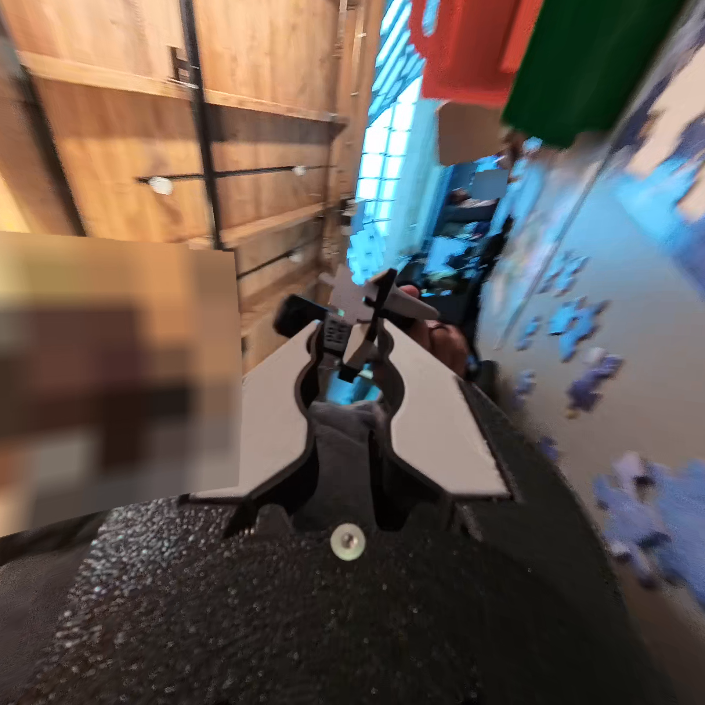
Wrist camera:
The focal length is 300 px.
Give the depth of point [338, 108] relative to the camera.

Around 446 cm.

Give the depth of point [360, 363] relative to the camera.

Around 21 cm.

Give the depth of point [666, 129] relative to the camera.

Around 18 cm.

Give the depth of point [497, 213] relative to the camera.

Around 144 cm.

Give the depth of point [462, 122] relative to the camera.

Around 94 cm.

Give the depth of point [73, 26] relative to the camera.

Around 184 cm.

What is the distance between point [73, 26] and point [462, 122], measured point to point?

Around 262 cm.

